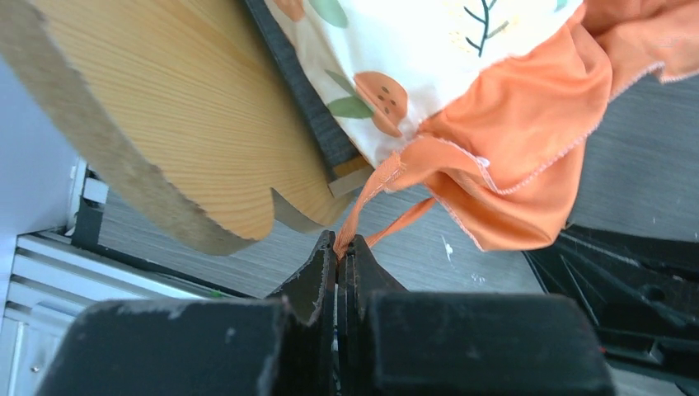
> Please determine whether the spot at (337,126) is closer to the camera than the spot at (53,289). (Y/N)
Y.
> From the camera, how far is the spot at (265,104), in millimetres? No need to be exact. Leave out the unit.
159
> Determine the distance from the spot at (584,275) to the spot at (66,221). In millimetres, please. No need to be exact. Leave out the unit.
468
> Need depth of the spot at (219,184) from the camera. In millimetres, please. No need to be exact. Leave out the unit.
87
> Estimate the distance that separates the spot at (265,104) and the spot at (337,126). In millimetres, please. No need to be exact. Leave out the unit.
58
